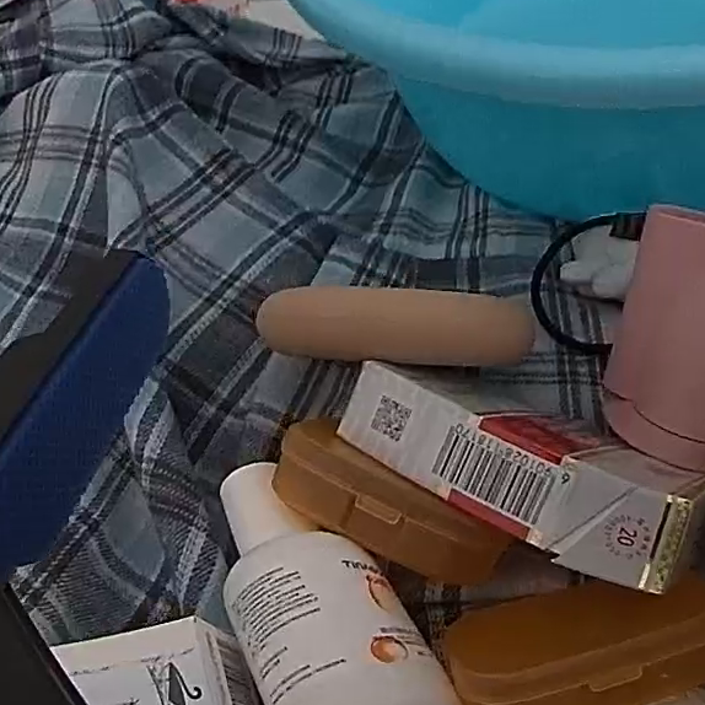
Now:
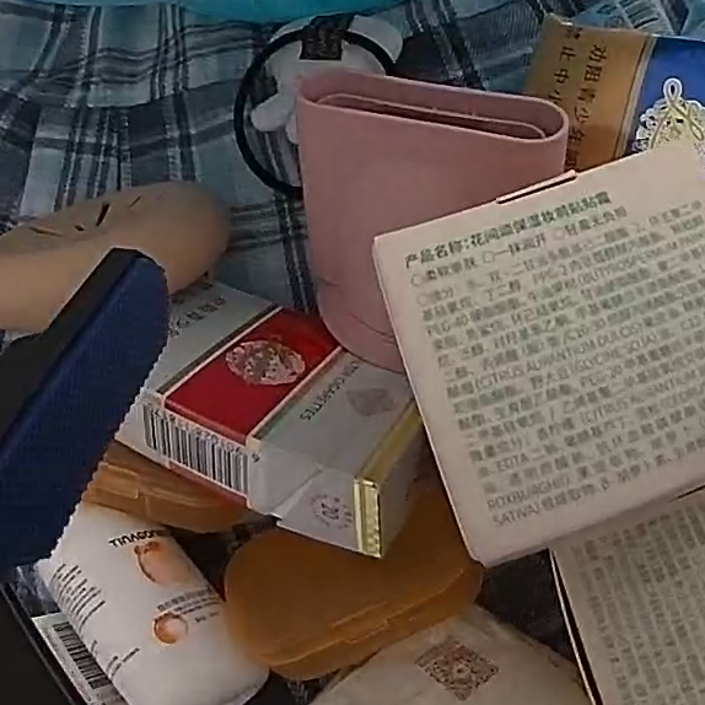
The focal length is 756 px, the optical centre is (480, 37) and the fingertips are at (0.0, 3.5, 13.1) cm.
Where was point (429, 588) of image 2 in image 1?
[690, 641]
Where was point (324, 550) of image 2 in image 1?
[591, 591]
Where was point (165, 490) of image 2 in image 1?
[427, 520]
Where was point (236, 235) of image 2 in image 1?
[513, 368]
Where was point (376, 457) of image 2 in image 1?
[686, 489]
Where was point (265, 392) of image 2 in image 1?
[570, 441]
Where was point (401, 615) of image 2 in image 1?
[655, 667]
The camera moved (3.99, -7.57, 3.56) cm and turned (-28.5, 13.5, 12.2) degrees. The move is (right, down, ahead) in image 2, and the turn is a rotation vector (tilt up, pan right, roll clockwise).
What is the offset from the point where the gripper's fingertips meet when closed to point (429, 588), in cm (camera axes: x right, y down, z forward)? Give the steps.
Match in image 1: (690, 641)
Lens distortion: large, but it has little effect on this depth
With the camera's turn undone = (690, 641) rotated by (28.5, -13.5, -12.2) degrees = (542, 136)
Disparity in y = 136 − 588 = -452 px
Pixels from centre = 136 − 37 = 99 px
Depth = (focal length × move down − pixels from centre × move ahead) ÷ disparity = (756 × (-7.57) − 99 × 3.56) ÷ (-452) = (-5722.92 − 352.44) ÷ (-452) = -6075.36 ÷ (-452) = 13.4 cm
Right of the camera ≈ -1.1 cm
Down from the camera ≈ 12.2 cm
Offset = (right, down, depth) − fingertips = (-1.1, 12.2, 13.4) − (0.0, 3.5, 13.1) = (-1.1, 8.7, 0.3) cm
Is that point where the fingertips would close? no
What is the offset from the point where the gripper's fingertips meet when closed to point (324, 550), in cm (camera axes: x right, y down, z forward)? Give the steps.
Match in image 1: (591, 591)
Lens distortion: large, but it has little effect on this depth
With the camera's turn undone = (591, 591) rotated by (28.5, -13.5, -12.2) degrees = (463, 126)
Disparity in y = 126 − 550 = -424 px
Pixels from centre = 126 − 37 = 89 px
Depth = (focal length × move down − pixels from centre × move ahead) ÷ disparity = (756 × (-7.57) − 89 × 3.56) ÷ (-424) = (-5722.92 − 316.84) ÷ (-424) = -6039.76 ÷ (-424) = 14.2 cm
Right of the camera ≈ -3.6 cm
Down from the camera ≈ 11.8 cm
Offset = (right, down, depth) − fingertips = (-3.6, 11.8, 14.2) − (0.0, 3.5, 13.1) = (-3.6, 8.3, 1.1) cm
Is that point where the fingertips would close? no
